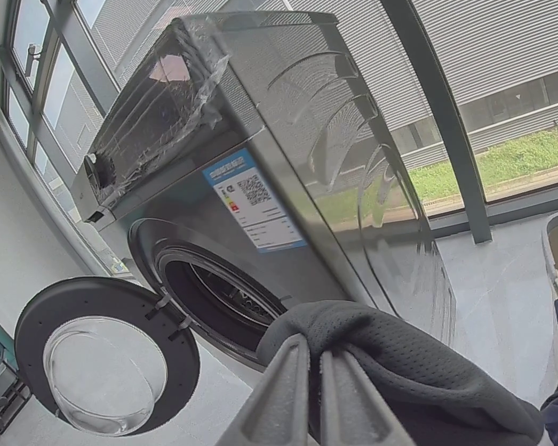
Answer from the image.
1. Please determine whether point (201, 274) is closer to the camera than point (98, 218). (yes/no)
no
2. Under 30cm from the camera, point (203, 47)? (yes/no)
yes
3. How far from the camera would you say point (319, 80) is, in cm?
33.4cm
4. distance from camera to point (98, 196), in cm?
44.2cm
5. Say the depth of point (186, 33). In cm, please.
19.5cm
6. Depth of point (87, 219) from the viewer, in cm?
57.2cm
